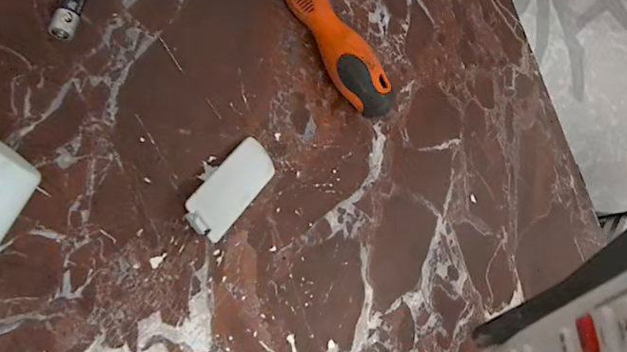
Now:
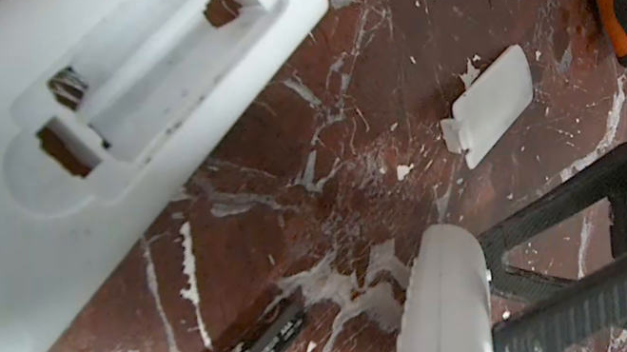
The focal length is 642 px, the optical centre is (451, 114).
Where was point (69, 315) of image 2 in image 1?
out of view
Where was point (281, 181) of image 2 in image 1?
[42, 299]
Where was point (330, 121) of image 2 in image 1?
[78, 246]
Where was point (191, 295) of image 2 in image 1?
out of view
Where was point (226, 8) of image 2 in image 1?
out of view
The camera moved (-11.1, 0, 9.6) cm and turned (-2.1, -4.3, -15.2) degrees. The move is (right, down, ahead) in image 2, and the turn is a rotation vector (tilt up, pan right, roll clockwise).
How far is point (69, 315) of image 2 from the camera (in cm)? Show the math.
Match in image 1: out of view, so can't triangulate
Depth ≈ 12.3 cm
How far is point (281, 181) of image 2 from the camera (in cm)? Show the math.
Match in image 1: (42, 299)
Lens distortion: small, but non-square pixels can throw off triangulation
Depth ≈ 18.1 cm
